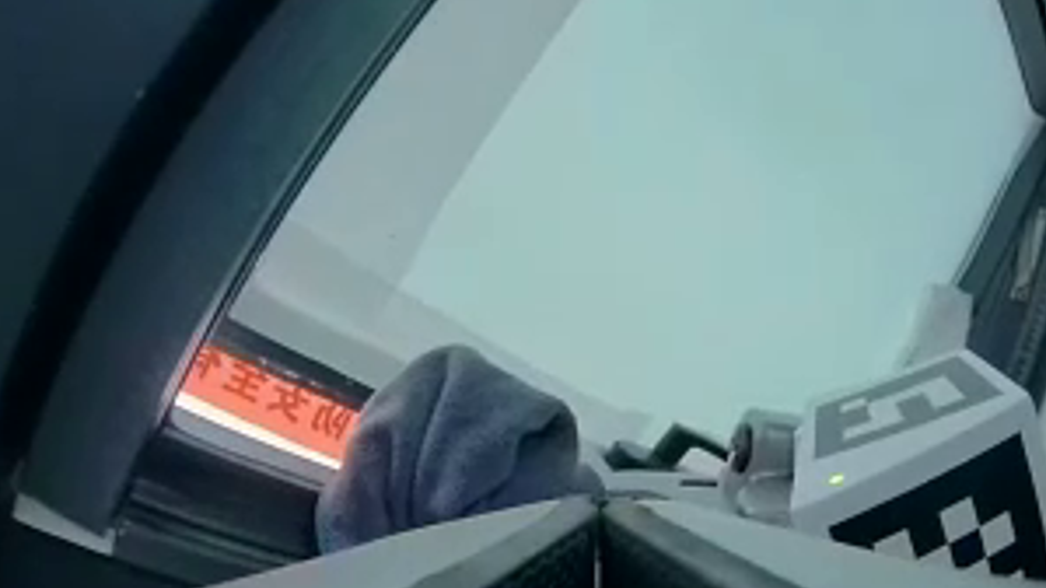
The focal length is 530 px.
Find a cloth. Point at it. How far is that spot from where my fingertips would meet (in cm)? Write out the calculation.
Where the fingertips would meet: pixel (627, 486), depth ~ 11.0 cm
Cloth: pixel (453, 439), depth ~ 17.7 cm
Forward = object depth - fingertip depth = 17.7 - 11.0 = 6.7 cm
Right of the fingertips ~ -5.7 cm
Down from the fingertips ~ 1.6 cm
Distance = sqrt(forward**2 + right**2 + down**2) = sqrt(6.7**2 + (-5.7)**2 + 1.6**2) = 8.9 cm
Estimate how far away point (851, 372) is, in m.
0.631
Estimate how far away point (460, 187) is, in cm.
34.7
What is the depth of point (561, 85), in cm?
36.0
